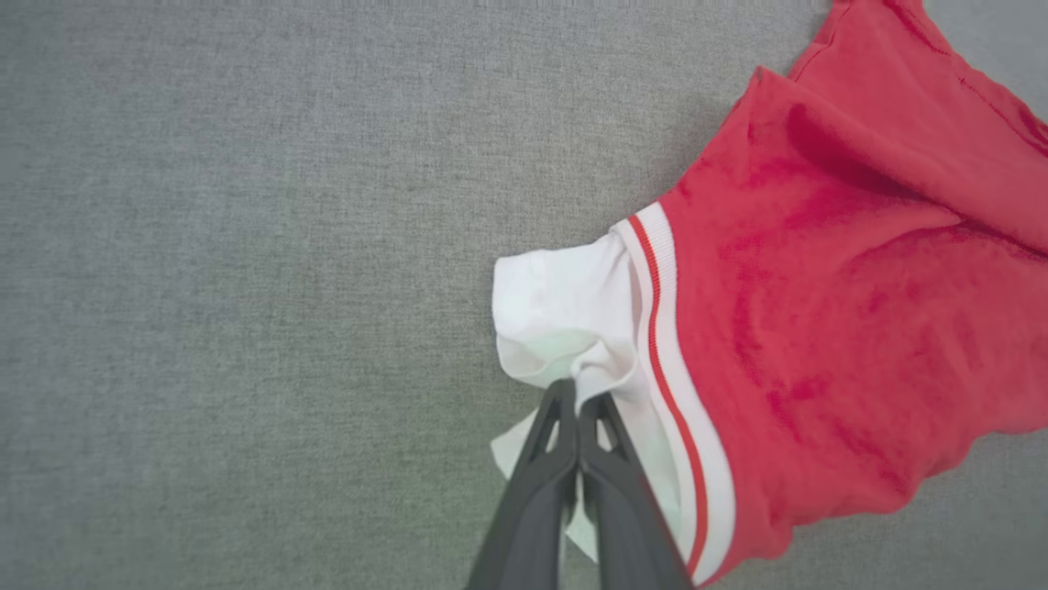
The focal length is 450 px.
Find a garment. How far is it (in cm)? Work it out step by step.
Location: (902, 264)
Edges: (794, 67), (960, 461)
Apparent span = √((960 - 794)² + (461 - 67)²) = 428 px
True span ≈ 18.8 cm
Distance = focal length · true span / apparent span = 450 · 18.8 / 428 = 19.8 cm
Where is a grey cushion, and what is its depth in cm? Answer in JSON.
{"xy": [279, 168], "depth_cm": 15.0}
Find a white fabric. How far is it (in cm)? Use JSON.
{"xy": [564, 290], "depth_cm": 14.3}
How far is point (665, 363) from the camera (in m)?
0.14
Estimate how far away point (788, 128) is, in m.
0.17
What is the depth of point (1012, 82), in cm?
26.5
